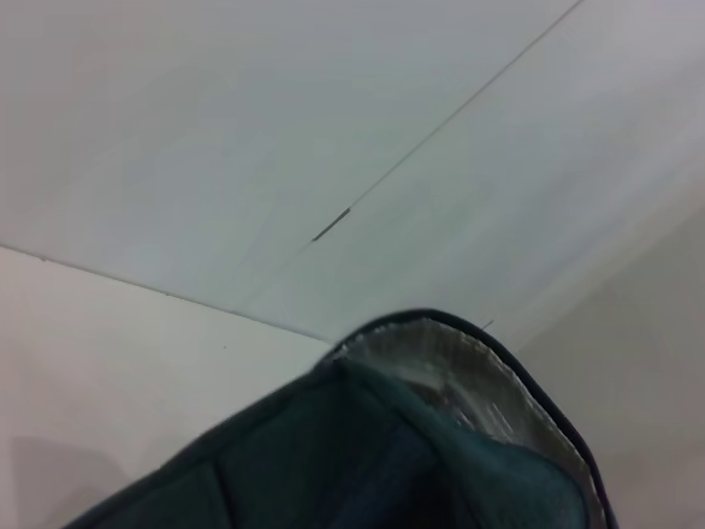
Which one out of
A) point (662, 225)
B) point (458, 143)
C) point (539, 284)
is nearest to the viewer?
point (458, 143)

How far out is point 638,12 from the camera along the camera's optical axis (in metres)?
0.679

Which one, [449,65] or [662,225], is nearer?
[449,65]

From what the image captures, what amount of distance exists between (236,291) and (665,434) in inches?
48.59

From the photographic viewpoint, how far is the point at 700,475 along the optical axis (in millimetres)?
1530

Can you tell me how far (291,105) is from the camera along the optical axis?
487 mm

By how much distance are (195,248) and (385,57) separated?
0.199 metres

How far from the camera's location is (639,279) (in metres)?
1.615

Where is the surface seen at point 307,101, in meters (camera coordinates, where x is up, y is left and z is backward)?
(0.110, 0.030, -0.493)

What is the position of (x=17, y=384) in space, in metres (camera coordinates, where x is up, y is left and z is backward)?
(-0.060, 0.167, -0.366)

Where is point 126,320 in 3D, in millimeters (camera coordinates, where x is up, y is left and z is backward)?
(-39, 156, -506)

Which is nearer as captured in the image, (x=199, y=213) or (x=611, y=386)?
(x=199, y=213)

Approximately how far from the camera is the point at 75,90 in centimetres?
37.6

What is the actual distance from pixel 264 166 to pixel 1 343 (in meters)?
0.217

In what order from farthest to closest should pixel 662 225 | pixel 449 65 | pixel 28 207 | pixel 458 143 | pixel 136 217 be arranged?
1. pixel 662 225
2. pixel 458 143
3. pixel 449 65
4. pixel 136 217
5. pixel 28 207

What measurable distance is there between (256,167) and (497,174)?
0.346m

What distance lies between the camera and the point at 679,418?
1.556 meters

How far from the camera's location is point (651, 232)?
4.880 ft

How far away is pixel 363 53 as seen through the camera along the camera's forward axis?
0.490m

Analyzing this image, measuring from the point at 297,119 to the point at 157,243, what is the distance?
5.27 inches

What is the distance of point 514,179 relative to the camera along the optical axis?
2.693ft

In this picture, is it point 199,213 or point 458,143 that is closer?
point 199,213

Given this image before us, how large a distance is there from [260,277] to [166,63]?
282mm
